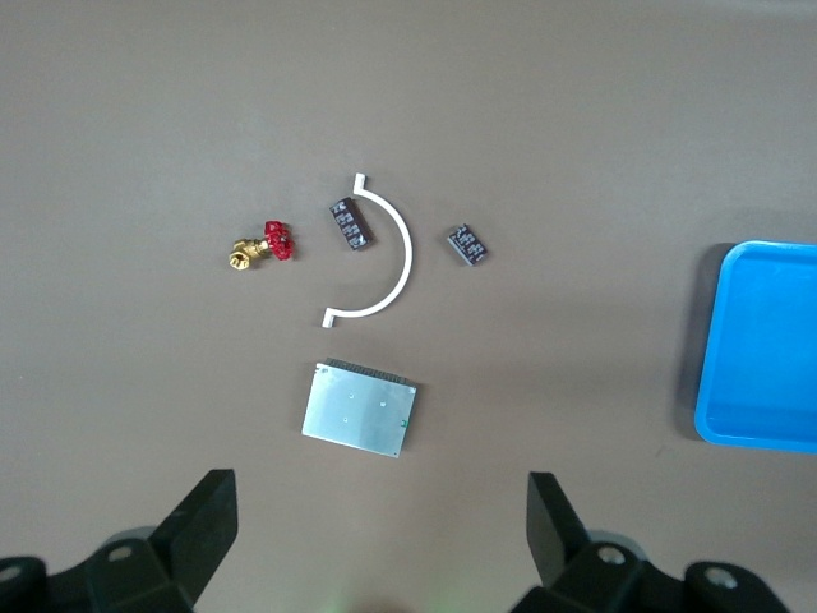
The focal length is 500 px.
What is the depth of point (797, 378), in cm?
64.9
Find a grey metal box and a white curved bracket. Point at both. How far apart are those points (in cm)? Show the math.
Grey metal box: pixel (359, 408), depth ≈ 63.3 cm
White curved bracket: pixel (359, 190), depth ≈ 61.1 cm
Gap in the image plane ≈ 27.2 cm
Depth gap = 63.3 − 61.1 = 2.2 cm
Straight-line distance = √(gap in the image plane² + depth gap²) = √(27.2² + 2.2²) = 27.3 cm
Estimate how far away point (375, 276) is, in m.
0.645
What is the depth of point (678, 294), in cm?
63.9
